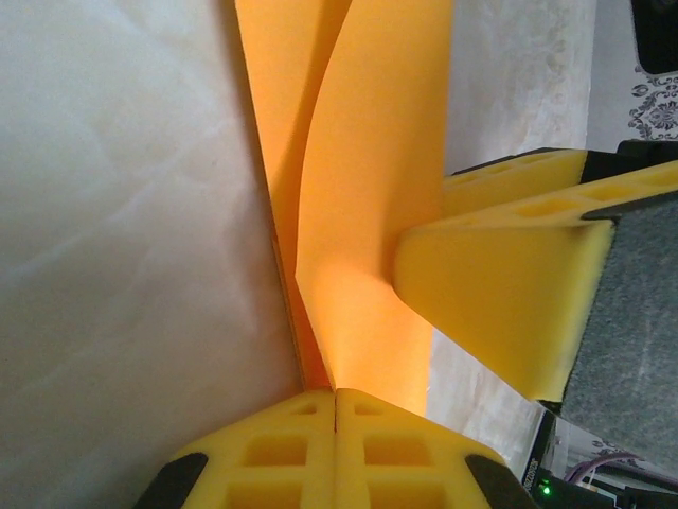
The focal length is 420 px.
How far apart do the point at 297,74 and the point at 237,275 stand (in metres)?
0.039

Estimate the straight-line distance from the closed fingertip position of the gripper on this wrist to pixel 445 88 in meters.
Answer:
0.080

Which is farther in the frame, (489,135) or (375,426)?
(489,135)

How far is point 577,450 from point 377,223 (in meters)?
0.759

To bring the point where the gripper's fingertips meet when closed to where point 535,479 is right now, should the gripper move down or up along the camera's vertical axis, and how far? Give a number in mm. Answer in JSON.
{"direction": "down", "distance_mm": 167}

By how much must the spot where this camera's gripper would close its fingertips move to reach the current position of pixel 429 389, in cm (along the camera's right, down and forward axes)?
(3.7, 1.7, 6.8)

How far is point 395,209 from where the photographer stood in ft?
0.320

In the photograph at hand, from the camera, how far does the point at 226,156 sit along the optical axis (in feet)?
0.237

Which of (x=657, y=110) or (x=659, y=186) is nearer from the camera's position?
(x=659, y=186)

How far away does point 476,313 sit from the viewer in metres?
0.080

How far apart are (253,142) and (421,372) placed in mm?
77

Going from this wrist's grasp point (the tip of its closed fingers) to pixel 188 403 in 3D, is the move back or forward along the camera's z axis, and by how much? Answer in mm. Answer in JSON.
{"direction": "back", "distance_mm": 22}

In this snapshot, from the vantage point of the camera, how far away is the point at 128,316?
0.061 m

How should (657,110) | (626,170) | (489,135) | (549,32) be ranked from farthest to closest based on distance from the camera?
(657,110)
(549,32)
(489,135)
(626,170)

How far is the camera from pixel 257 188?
0.259 feet

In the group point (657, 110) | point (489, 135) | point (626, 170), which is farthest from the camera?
point (657, 110)

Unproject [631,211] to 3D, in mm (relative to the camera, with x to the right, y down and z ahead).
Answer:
(46, -7, 63)

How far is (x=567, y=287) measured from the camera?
0.218 feet

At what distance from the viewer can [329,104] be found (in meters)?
0.082

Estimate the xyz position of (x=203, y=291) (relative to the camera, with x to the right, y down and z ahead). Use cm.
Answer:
(-2.2, 0.6, 7.2)

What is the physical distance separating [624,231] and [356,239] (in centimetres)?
4.9

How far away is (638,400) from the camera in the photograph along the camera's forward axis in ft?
0.236

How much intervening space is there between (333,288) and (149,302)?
39 millimetres

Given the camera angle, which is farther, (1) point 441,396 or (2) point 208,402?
(1) point 441,396

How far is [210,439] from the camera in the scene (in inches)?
2.72

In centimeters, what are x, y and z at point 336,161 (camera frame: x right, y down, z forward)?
(0.1, -2.0, 8.6)

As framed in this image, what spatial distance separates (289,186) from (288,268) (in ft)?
0.054
